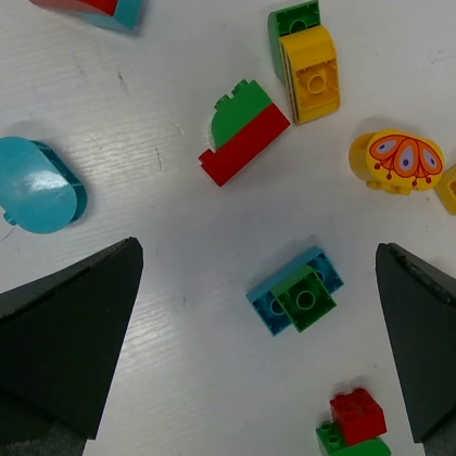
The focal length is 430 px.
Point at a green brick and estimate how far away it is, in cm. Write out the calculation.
Pixel: (303, 298)
Endpoints: (289, 276), (318, 318)
Apparent span = sqrt((318 - 289)^2 + (318 - 276)^2) = 51 px
Physical span ≈ 3.5 cm
Distance = focal length * physical span / apparent span = 430 * 3.5 / 51 = 29.5 cm
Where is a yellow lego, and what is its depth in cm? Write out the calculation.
Pixel: (308, 49)
Endpoints: (305, 31), (319, 116)
Apparent span = sqrt((319 - 305)^2 + (116 - 31)^2) = 86 px
Physical span ≈ 5.8 cm
Distance = focal length * physical span / apparent span = 430 * 5.8 / 86 = 29.0 cm
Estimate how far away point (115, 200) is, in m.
0.290
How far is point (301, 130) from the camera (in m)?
0.316
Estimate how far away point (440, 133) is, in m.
0.342
